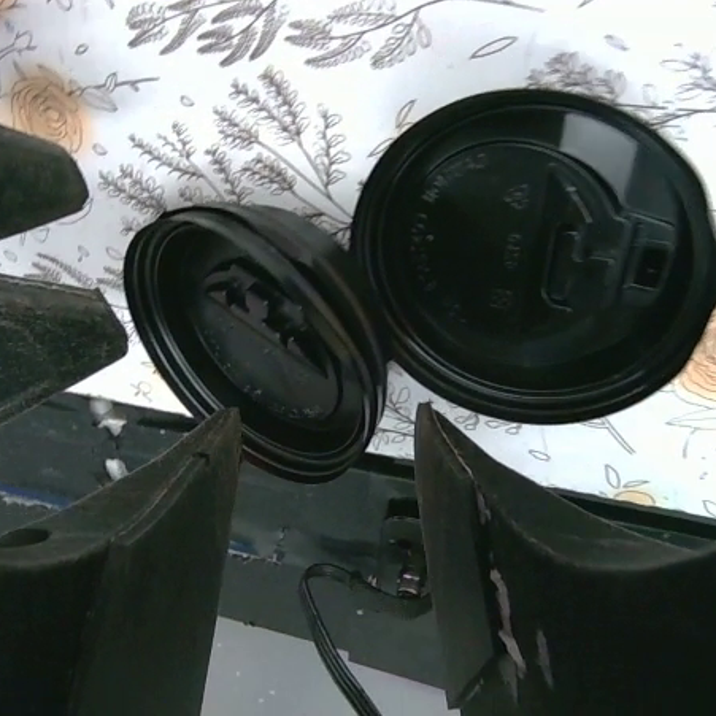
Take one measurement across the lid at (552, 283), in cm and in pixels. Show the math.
Physical size ≈ 9.1 cm
Edges: (480, 96), (603, 415)
Size in pixels = √((603 − 480)² + (415 − 96)²) = 342 px
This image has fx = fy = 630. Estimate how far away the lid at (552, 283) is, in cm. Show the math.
Distance from the camera = focal length × physical size / size in pixels = 630 × 9.1 / 342 = 16.8 cm
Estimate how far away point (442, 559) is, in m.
0.112
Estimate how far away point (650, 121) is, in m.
0.151
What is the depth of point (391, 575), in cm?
26.1
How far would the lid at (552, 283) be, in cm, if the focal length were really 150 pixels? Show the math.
Distance from the camera = focal length × physical size / size in pixels = 150 × 9.1 / 342 = 4.0 cm
